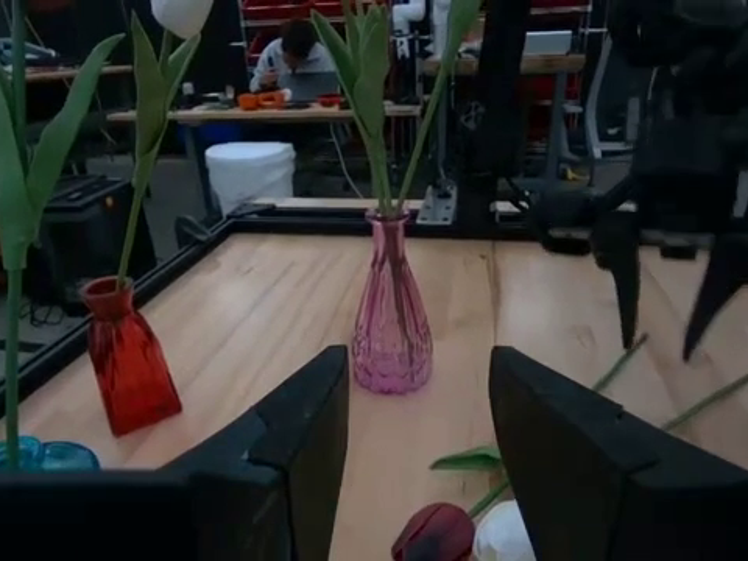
### If a finger tracing straight across the picture must touch the pink vase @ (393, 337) before the leaf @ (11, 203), does it start from the right or left?
right

### Suppose the leaf and the pink vase traded spots. Would the leaf then be farther from the camera than the pink vase?
yes

### With the camera turning rightward, would whatever is at the centre of the current view leave the shot later or earlier than the leaf?
later

### Were the two exactly the same model, which would appear bigger in this gripper's view, the leaf or the pink vase?
the leaf

